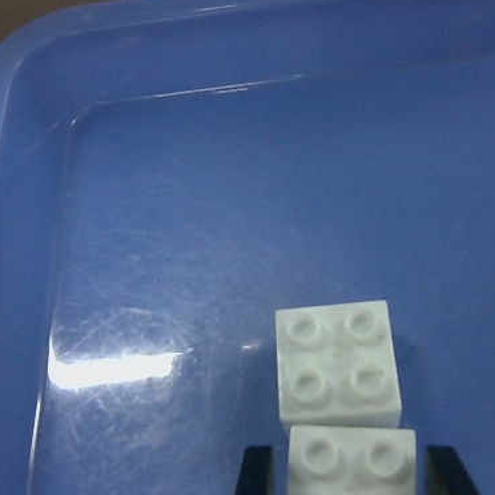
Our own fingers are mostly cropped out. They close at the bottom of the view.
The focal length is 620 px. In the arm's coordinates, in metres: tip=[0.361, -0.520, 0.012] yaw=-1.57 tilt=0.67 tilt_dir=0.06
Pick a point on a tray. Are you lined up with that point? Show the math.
Tray: at (477, 141)
Where the gripper would land if lowered vertically: (348, 483)
Offset right in the image ≈ 0.053 m
Offset up in the image ≈ 0.120 m
Image right, in the arm's axes = (cos(yaw), sin(yaw)) = (cos(-1.57), sin(-1.57)) = (0.001, -1.000)
Image up, in the arm's axes = (-sin(yaw), cos(yaw)) = (1.000, 0.001)
Move = offset right × image right + offset up × image up = 0.053 × (0.001, -1.000) + 0.120 × (1.000, 0.001) = (0.120, -0.053) m
Target = tip + move = (0.361, -0.520) + (0.120, -0.053) = (0.481, -0.573) m
Length of the move = √(0.120² + (-0.053)²) = 0.131 m
Lined up (within 0.02 m)? 0.131 ≥ 0.02, so no
